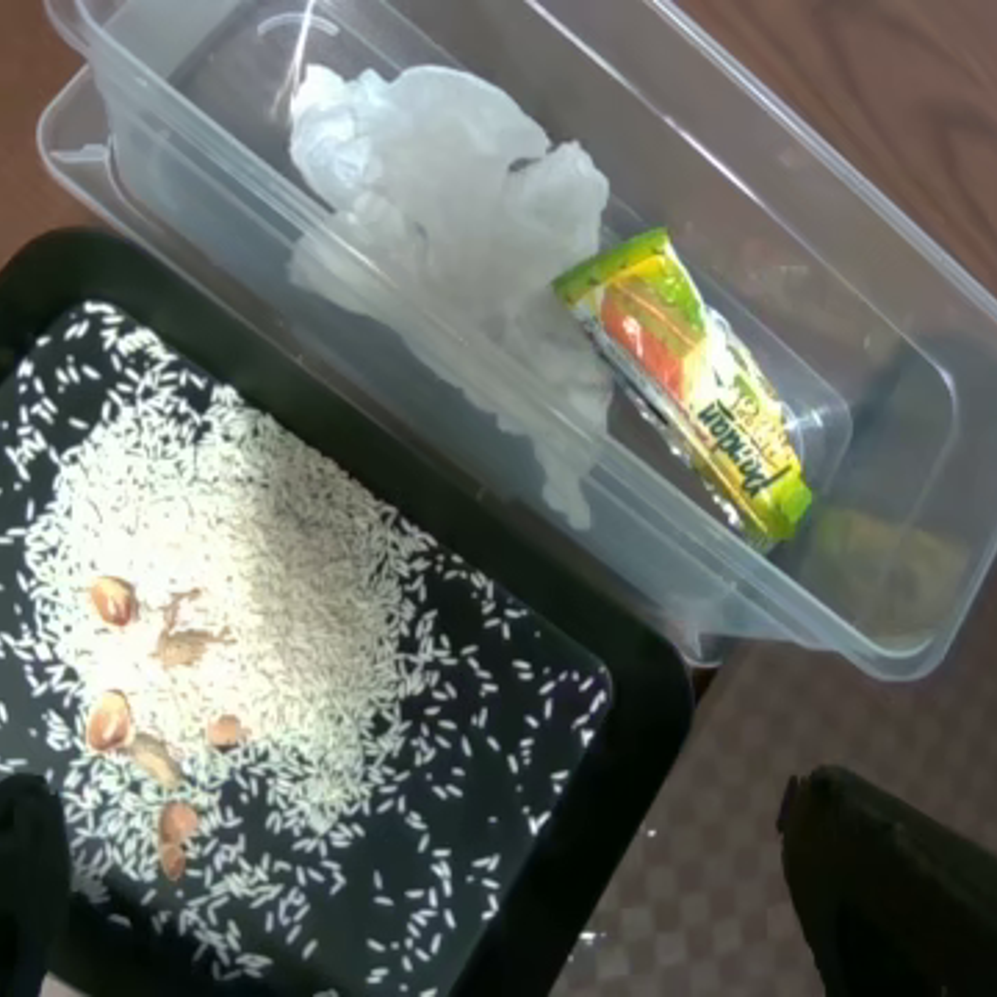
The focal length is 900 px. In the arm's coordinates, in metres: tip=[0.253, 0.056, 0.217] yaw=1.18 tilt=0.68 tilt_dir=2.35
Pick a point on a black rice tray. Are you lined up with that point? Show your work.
Black rice tray: at (84, 591)
Spot straight below the gripper: (218, 696)
Gap right in the picture ~ -0.045 m
Gap up in the picture ~ 0.034 m
Picture right, in the arm's axes = (cos(yaw), sin(yaw)) = (cos(1.18), sin(1.18)) = (0.381, 0.925)
Picture up, in the arm's axes = (-sin(yaw), cos(yaw)) = (-0.925, 0.381)
Move = gap right * picture right + gap up * picture up = -0.045 * (0.381, 0.925) + 0.034 * (-0.925, 0.381) = (-0.049, -0.029) m
Goal = tip + move = (0.253, 0.056) + (-0.049, -0.029) = (0.204, 0.027) m
Distance to move = sqrt((-0.049)**2 + (-0.029)**2) = 0.057 m
Lined up (within 0.02 m)? 0.057 >= 0.02, so no
